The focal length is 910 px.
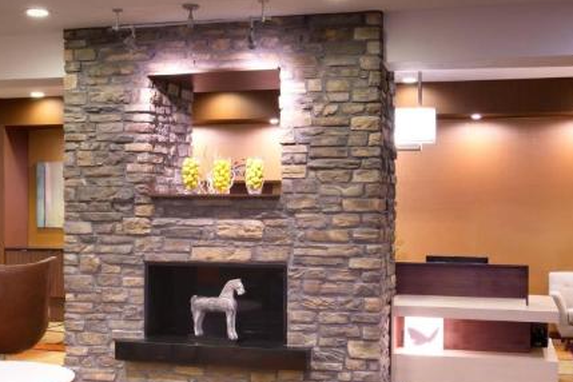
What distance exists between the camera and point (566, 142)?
10345 mm

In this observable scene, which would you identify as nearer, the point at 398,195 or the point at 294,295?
the point at 294,295

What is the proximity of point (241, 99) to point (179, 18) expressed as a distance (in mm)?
3153

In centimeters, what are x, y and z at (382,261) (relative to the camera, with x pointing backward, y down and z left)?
(-641, 50, -67)

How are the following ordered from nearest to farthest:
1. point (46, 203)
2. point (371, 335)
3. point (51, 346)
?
1. point (371, 335)
2. point (51, 346)
3. point (46, 203)

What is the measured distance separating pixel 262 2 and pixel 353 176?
131 cm

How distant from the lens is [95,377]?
6.76m

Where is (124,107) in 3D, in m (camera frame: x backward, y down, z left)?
(-6.80, -0.61, 1.20)

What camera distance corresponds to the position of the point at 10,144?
36.3 ft

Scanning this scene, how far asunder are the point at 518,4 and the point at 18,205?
6875mm

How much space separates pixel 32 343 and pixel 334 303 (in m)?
2.66

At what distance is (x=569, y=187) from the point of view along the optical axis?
10323 mm

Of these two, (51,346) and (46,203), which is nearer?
(51,346)

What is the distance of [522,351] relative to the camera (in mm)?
6776

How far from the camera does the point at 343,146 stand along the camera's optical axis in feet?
21.0

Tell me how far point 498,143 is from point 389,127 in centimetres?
402

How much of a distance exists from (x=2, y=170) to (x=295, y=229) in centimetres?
569

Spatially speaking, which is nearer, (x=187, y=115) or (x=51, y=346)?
(x=187, y=115)

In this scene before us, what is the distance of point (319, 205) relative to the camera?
6423 mm

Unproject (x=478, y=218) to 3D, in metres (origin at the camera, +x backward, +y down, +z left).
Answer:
(-10.50, 0.33, -2.17)

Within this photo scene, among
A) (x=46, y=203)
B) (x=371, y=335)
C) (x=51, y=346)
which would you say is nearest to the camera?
(x=371, y=335)

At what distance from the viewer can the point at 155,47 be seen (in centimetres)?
680

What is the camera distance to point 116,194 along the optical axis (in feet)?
22.3
